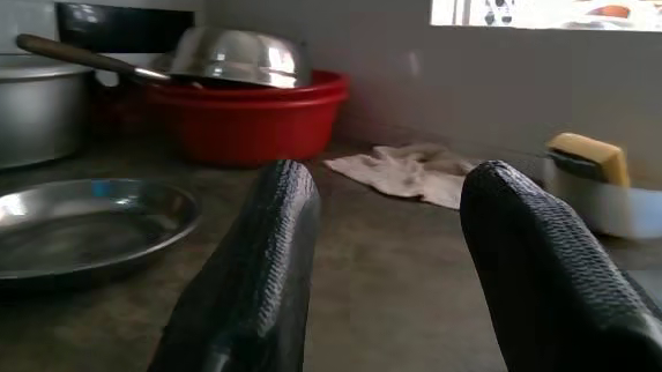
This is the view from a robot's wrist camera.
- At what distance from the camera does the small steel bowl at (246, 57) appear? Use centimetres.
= 61.6
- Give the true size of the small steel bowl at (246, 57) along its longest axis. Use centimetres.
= 18.6
